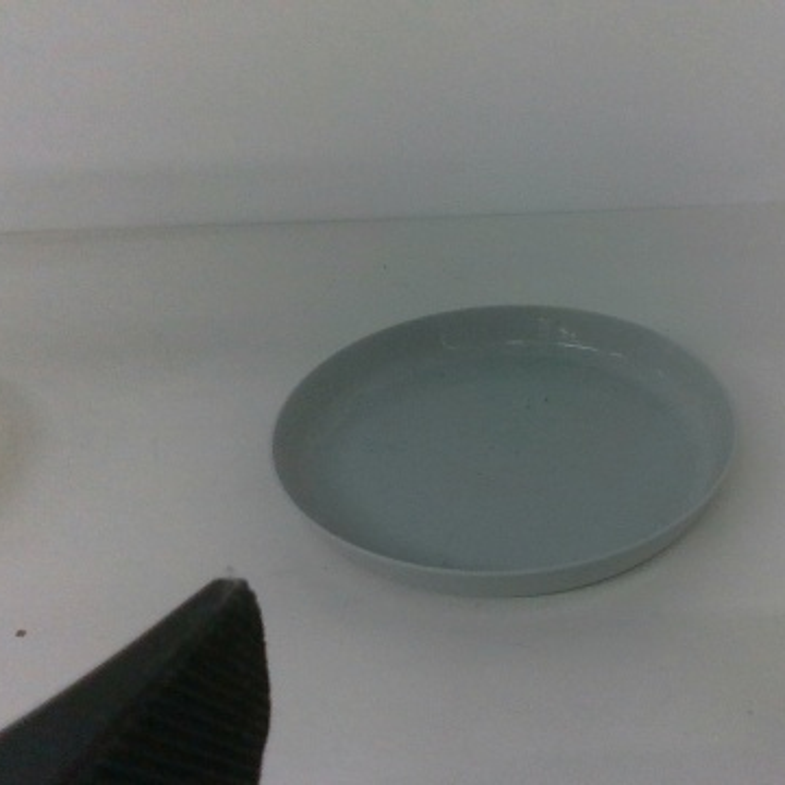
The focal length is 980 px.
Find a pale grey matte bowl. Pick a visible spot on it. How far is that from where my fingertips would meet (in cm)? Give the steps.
Where the fingertips would meet: at (567, 653), depth ≈ 11.9 cm
Pale grey matte bowl: at (504, 439), depth ≈ 41.0 cm
Ahead = object depth − fingertip depth = 41.0 − 11.9 = 29.1 cm
Right of the fingertips ≈ -1.0 cm
Down from the fingertips ≈ -1.1 cm
Total distance = √(ahead² + right² + down²) = √(29.1² + (-1.0)² + (-1.1)²) = 29.1 cm
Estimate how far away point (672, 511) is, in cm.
36.8
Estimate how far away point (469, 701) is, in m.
0.305
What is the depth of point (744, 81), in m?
0.586
